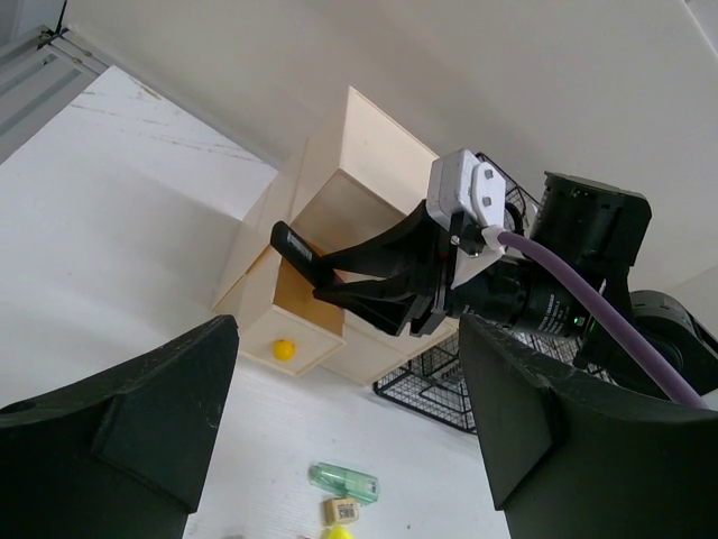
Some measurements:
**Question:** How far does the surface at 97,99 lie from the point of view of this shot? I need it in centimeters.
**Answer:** 55.7

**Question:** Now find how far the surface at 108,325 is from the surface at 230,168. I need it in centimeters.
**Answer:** 32.1

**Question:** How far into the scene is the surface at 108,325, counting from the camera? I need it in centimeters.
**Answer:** 40.7

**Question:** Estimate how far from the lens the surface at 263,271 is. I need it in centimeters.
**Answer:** 39.7

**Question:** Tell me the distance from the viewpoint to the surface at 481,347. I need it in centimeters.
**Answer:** 12.1

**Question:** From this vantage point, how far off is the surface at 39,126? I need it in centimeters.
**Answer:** 48.5

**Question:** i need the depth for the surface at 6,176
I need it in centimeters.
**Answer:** 42.3

